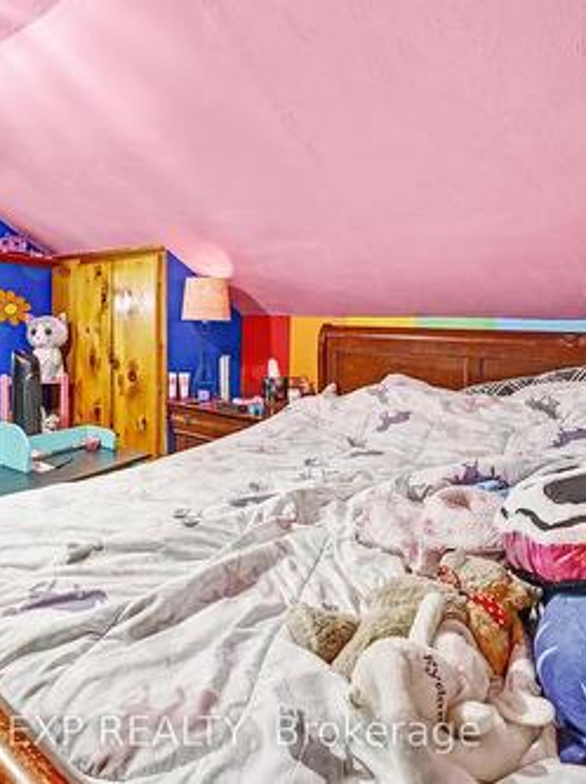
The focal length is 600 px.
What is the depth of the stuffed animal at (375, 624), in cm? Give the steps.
Edge pixels: (293, 642), (459, 595)
Actual size ≈ 25.9 cm
Size in pixels = √((459 - 293)² + (642 - 595)²) = 173 px
Distance from the camera = focal length · actual size / size in pixels = 600 · 25.9 / 173 = 89.8 cm
